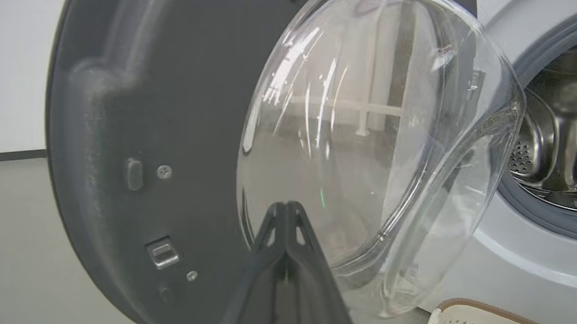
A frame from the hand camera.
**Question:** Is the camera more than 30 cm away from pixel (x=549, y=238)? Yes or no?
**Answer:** Yes.

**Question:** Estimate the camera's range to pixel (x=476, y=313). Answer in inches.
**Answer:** 17.6 in.

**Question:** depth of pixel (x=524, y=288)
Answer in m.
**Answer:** 0.425 m.

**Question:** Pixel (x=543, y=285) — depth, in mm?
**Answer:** 407 mm.

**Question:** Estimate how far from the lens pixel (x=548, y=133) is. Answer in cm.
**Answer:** 58.0 cm.

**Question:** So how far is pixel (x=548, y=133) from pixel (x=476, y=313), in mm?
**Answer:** 437 mm.

